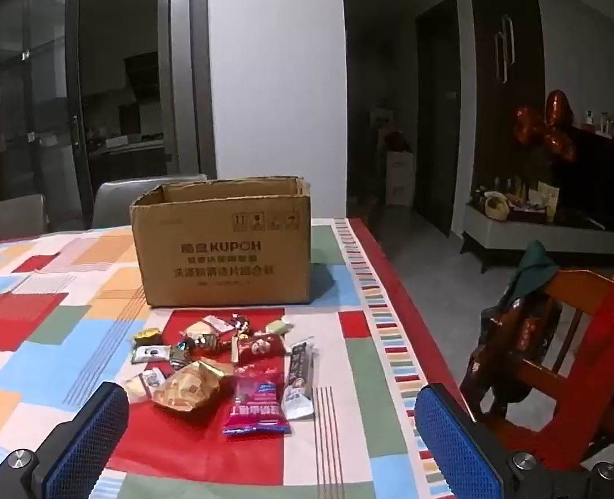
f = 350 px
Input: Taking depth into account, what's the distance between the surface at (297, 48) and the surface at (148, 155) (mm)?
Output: 2518 mm
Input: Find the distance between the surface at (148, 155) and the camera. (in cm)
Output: 329.3 cm
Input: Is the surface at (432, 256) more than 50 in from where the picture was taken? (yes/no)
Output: Yes
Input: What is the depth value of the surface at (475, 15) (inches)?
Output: 74.7 in
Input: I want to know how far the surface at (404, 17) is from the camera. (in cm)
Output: 310.6 cm
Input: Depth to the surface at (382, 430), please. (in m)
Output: 0.278 m
